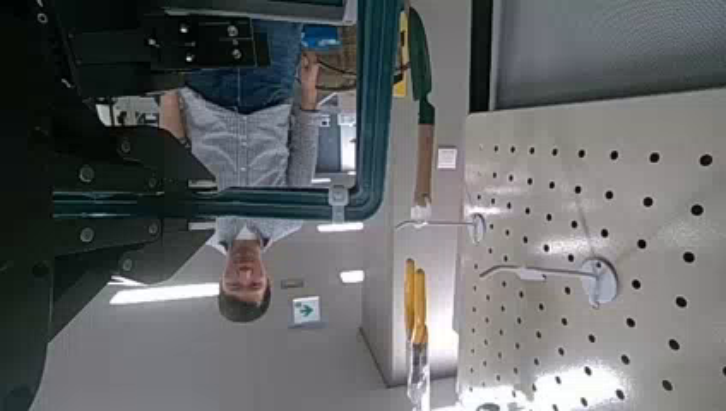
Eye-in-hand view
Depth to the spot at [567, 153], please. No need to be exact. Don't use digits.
Thirty-one centimetres.

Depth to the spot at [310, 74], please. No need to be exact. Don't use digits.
One hundred fifty-one centimetres.

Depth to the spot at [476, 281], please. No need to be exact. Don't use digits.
Forty-six centimetres.

